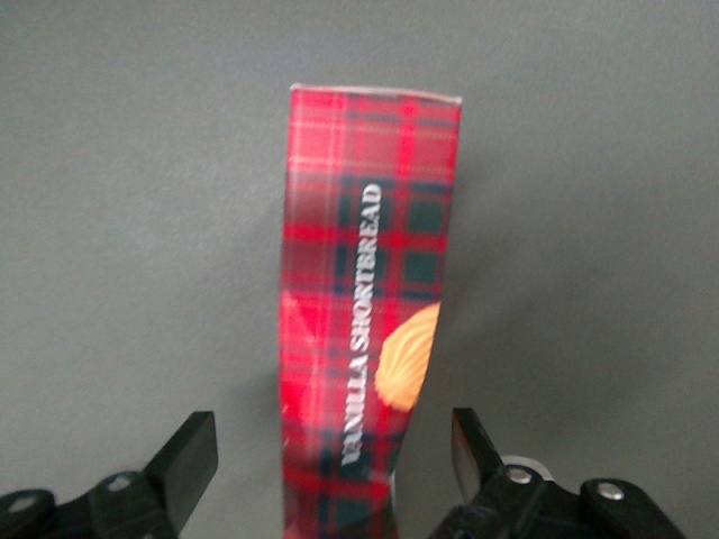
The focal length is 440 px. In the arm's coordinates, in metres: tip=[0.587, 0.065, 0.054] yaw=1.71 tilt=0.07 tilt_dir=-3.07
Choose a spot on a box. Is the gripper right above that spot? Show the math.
Box: pixel (365, 281)
Going straight down, the gripper lands at: (330, 414)
Gap right in the image ≈ 0.013 m
Gap up in the image ≈ 0.056 m
Image right, in the arm's axes = (cos(yaw), sin(yaw)) = (cos(1.71), sin(1.71)) = (-0.139, 0.990)
Image up, in the arm's axes = (-sin(yaw), cos(yaw)) = (-0.990, -0.139)
Move = gap right × image right + gap up × image up = 0.013 × (-0.139, 0.990) + 0.056 × (-0.990, -0.139) = (-0.057, 0.005) m
Goal = tip + move = (0.587, 0.065) + (-0.057, 0.005) = (0.530, 0.070) m
Distance to move = √((-0.057)² + 0.005²) = 0.057 m
Lined up (within 0.02 m)? 0.057 ≥ 0.02, so no
